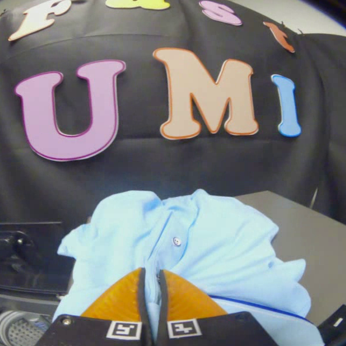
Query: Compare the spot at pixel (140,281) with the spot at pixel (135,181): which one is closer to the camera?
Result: the spot at pixel (140,281)
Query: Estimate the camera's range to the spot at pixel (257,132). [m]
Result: roughly 0.565 m
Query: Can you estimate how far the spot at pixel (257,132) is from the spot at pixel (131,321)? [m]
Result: roughly 0.627 m
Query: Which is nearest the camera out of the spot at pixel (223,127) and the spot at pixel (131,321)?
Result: the spot at pixel (131,321)
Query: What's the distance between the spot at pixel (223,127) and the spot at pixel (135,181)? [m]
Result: roughly 0.298 m
